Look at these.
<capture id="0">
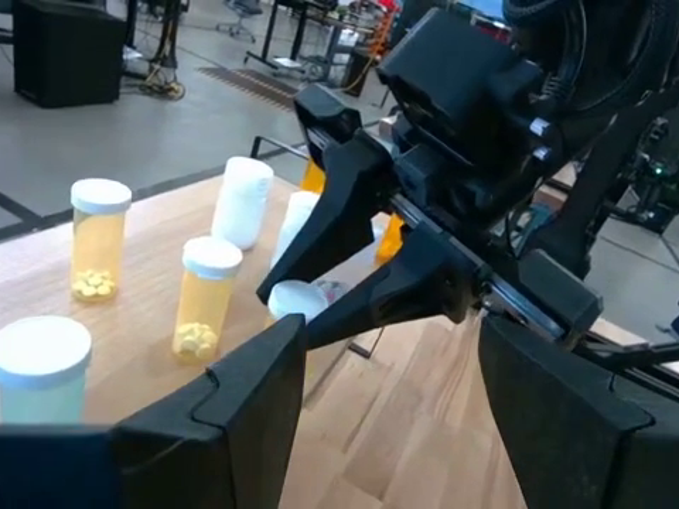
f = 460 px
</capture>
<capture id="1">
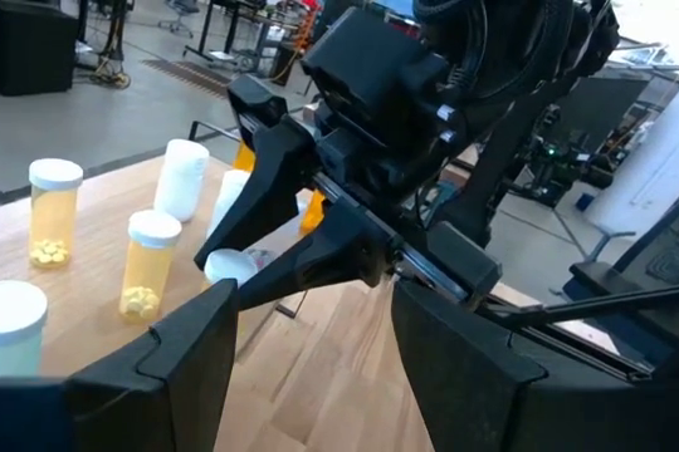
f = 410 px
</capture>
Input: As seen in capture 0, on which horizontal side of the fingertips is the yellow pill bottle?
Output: left
